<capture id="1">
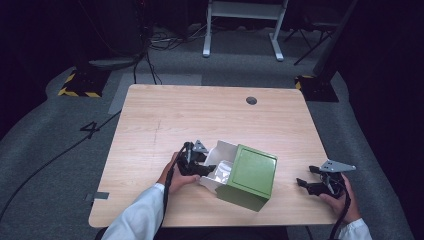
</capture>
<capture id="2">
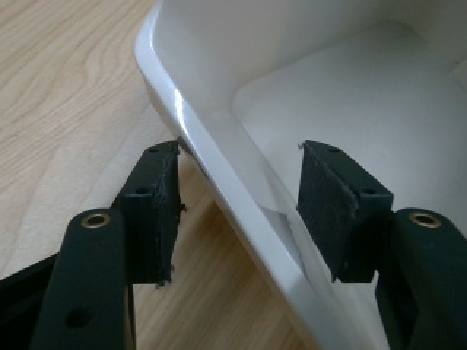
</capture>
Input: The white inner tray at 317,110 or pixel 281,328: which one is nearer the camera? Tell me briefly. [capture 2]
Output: Pixel 281,328, I think.
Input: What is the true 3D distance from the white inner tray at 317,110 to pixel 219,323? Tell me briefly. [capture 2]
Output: About 114 mm, straight-line.
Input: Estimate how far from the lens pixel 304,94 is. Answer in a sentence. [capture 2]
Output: The camera is 170 mm from pixel 304,94.
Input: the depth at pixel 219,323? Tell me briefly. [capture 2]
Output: 115 mm from the camera.
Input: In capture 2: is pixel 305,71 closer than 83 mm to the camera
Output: no
